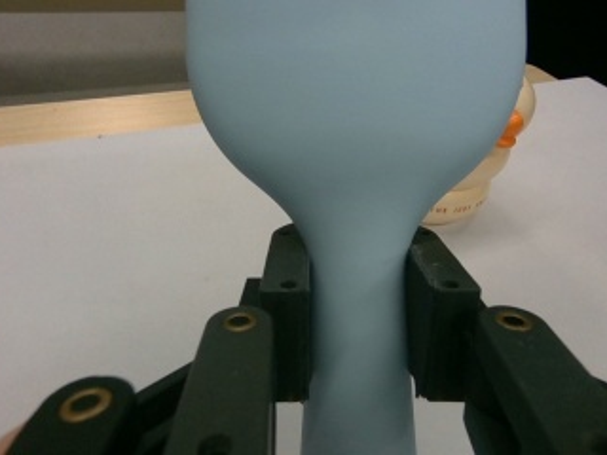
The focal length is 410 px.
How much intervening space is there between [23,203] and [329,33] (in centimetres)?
27.2

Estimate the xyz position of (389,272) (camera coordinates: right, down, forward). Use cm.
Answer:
(1.9, 1.0, 8.9)

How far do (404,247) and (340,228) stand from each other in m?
0.016

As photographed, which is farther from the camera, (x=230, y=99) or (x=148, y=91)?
(x=148, y=91)

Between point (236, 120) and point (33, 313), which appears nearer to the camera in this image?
point (236, 120)

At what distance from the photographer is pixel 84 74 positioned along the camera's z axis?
176.8cm

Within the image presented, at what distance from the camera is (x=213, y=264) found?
252 mm

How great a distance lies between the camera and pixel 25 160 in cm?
30.0

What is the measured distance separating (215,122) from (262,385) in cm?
5.1

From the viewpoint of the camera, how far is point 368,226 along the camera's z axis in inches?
3.35

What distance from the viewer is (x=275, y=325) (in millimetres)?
76

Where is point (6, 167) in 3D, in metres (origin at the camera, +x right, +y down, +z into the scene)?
(-0.207, -0.042, 0.292)

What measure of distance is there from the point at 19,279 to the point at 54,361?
5.8cm

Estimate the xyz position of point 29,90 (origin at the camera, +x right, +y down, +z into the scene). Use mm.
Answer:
(-1070, -538, 1634)

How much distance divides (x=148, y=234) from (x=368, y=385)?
0.213 metres

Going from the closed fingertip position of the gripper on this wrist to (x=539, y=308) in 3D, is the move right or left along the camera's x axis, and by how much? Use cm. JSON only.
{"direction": "right", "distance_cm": 13.7}

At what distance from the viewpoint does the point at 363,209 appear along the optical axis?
3.30 inches

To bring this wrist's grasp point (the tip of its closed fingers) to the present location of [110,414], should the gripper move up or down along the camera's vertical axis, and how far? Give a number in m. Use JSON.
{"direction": "down", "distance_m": 0.017}

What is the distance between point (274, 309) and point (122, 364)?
15.8 cm

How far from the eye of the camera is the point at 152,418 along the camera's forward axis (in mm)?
65

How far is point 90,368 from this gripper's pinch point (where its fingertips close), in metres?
0.154

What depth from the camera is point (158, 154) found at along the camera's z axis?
32.3cm

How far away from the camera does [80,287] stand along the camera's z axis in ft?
0.752

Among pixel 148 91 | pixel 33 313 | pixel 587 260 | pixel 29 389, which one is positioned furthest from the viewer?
pixel 148 91

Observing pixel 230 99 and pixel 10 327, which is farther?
pixel 10 327

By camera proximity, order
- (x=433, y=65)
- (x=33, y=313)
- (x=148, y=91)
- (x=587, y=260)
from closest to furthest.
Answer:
(x=433, y=65)
(x=33, y=313)
(x=587, y=260)
(x=148, y=91)

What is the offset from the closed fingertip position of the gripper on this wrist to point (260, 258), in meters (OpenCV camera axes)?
(-0.040, 0.012, 0.147)
